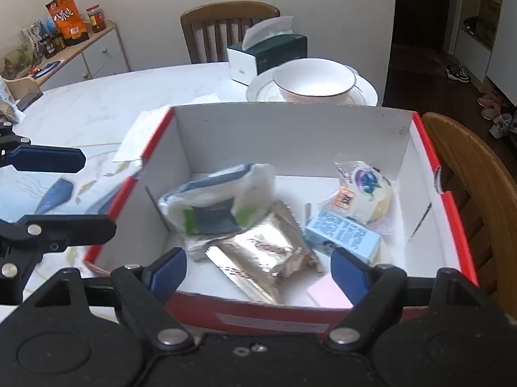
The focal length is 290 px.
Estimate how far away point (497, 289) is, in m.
0.275
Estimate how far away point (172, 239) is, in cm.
31.8
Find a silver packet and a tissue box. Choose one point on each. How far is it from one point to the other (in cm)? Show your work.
Silver packet: pixel (258, 257), depth ≈ 25.3 cm
Tissue box: pixel (276, 50), depth ≈ 51.3 cm
Difference in the image plane ≈ 32.0 cm
Depth difference = 51.3 - 25.3 = 26.0 cm
Total distance = sqrt(difference in the image plane^2 + depth difference^2) = sqrt(32.0^2 + 26.0^2) = 41.2 cm
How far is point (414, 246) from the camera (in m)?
0.260
